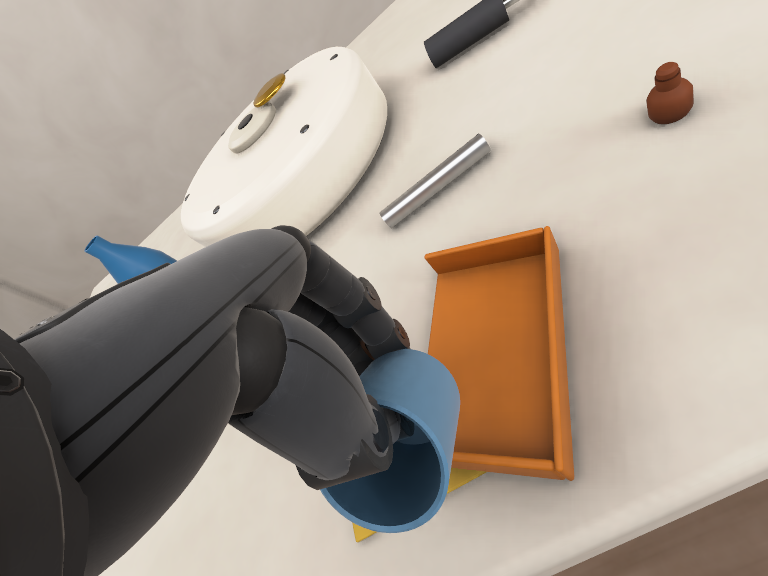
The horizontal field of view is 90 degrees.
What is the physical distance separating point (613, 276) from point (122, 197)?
2.75 metres

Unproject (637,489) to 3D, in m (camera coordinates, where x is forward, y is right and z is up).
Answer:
(0.182, 0.120, -0.096)

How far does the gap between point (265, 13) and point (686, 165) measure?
2262 mm

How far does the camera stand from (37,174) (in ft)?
6.95

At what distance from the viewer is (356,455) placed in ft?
0.34

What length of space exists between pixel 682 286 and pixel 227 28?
2349 mm

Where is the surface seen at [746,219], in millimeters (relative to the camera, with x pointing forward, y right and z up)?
(213, 202, 38)

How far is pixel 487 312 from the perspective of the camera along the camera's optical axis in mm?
271

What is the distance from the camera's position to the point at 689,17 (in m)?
0.31

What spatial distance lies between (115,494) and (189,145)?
258.0 centimetres

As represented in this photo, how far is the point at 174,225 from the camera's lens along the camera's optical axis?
0.86m

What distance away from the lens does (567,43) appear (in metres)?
0.38

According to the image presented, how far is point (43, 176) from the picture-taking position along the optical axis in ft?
6.99

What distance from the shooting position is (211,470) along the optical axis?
1.200ft

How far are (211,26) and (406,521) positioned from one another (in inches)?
94.61

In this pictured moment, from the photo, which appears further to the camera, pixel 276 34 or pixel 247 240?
pixel 276 34

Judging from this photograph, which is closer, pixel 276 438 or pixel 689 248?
pixel 276 438

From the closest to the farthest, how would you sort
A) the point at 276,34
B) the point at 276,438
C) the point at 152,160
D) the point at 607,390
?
the point at 276,438 → the point at 607,390 → the point at 276,34 → the point at 152,160

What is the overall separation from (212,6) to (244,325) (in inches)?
93.49

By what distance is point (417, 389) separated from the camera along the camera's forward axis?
5.42 inches

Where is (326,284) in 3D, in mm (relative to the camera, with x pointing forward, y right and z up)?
(147, -22, 1)

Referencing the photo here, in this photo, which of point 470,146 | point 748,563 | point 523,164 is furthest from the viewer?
point 748,563

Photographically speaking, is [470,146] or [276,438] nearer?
[276,438]
